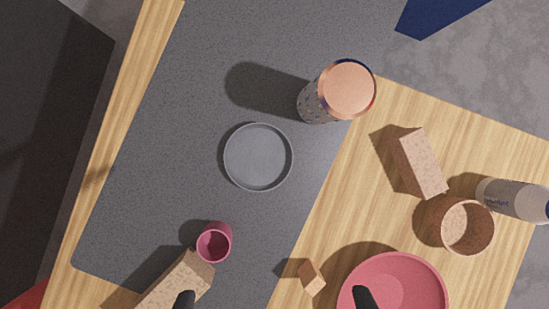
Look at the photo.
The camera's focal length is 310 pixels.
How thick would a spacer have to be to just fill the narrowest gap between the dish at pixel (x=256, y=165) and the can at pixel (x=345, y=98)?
3.0 centimeters.

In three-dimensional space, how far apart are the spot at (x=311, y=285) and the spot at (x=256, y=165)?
15.7 centimeters.

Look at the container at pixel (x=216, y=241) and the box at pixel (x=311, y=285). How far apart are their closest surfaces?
9.5 centimeters.

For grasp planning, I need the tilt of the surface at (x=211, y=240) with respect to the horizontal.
0°.

